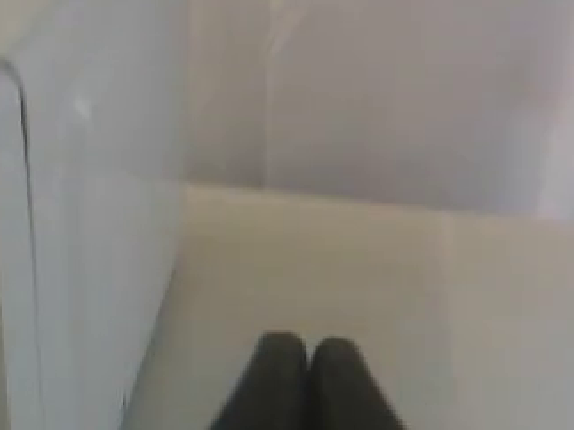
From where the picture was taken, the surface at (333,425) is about 3.6 in away.
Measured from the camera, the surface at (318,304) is 23.7 in away.
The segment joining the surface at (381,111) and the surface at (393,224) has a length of 3.7 in.
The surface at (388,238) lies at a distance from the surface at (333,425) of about 23.0 in.
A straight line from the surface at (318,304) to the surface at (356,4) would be 8.9 in long.
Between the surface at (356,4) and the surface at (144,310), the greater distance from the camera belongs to the surface at (356,4).
